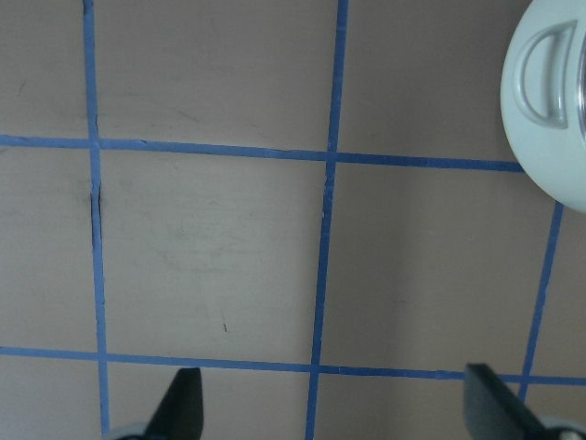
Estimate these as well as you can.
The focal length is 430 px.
Could you figure out which of the surface at <502, 254> and the surface at <539, 163> is farther away? Answer: surface at <502, 254>
If you measured from the camera, would the surface at <575, 37> or the surface at <459, 198> be closer? Answer: surface at <575, 37>
Tell me the distance between the camera and the surface at <447, 169>. (Unit: centimetres) No need to be exact. Number only. Answer: 44
Quick one: depth of the surface at <136, 361> (centimetres)? No need to be exact. Number only. Answer: 49
Depth to the surface at <462, 297>, please. (Unit: centimetres) No need to be exact. Number only. Answer: 46
